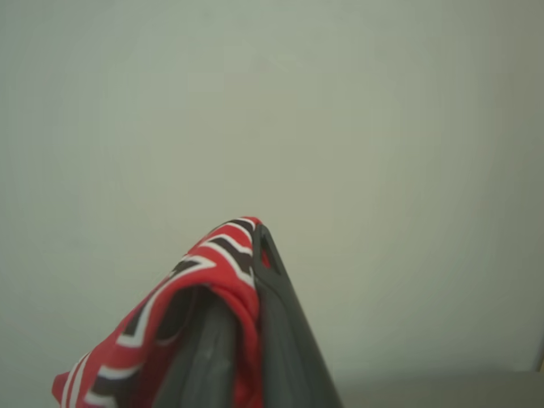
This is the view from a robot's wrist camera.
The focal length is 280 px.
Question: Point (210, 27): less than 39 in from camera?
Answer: yes

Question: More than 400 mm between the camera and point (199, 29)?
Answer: yes

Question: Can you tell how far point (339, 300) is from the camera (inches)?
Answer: 25.8

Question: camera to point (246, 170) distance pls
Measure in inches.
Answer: 22.7

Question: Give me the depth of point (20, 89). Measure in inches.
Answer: 18.3

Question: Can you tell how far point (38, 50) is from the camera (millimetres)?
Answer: 463

